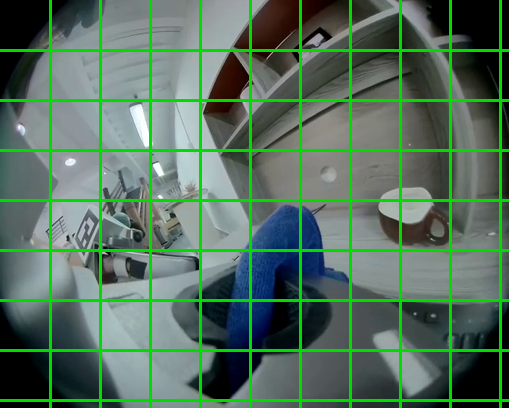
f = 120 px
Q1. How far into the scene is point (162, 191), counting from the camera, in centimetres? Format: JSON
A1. {"result_cm": 332.7}

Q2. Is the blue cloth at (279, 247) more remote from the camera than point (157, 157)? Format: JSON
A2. {"result": false}

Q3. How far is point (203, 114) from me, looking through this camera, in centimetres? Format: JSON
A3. {"result_cm": 43.7}

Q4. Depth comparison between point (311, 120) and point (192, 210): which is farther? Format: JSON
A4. {"result": "point (192, 210)"}

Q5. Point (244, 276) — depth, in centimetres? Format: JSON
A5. {"result_cm": 7.0}

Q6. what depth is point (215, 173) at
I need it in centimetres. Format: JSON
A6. {"result_cm": 111.2}

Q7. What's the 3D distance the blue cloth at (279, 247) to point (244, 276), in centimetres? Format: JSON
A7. {"result_cm": 3.2}

